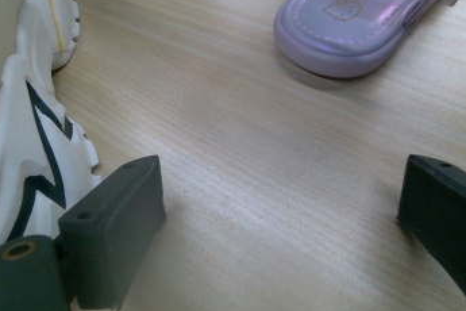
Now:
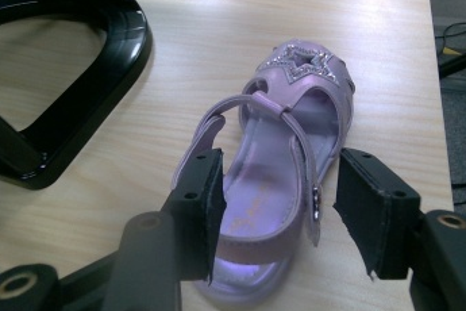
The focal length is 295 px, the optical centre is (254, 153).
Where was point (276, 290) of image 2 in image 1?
[366, 81]
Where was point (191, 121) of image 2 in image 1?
out of view
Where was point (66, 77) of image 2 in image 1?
out of view
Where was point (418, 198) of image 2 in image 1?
on the gripper
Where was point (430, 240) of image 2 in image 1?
on the gripper
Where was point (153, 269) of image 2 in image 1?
on the gripper
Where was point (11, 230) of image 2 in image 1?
out of view
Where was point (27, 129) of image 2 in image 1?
out of view
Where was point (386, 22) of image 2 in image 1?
out of view
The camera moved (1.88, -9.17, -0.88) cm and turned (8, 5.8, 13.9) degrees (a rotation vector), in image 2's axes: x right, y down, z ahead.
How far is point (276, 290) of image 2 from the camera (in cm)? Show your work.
Same point in image 1: (366, 81)
Lens distortion: small
Without the rotation = (366, 81) rotated by (-8, -5.8, -13.9) degrees = (316, 105)
Disparity in y = 105 - 290 = -185 px
Pixels from centre = 105 - 153 = -48 px
Depth = (focal length * move down - pixels from centre * move ahead) / disparity = (295 * (-9.17) - (-48) * (-0.88)) / (-185) = (-2705.15 - 42.24) / (-185) = -2747.39 / (-185) = 14.9 cm
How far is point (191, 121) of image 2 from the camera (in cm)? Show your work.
Same point in image 1: out of view, so can't triangulate
Depth by eye ≈ 21.9 cm
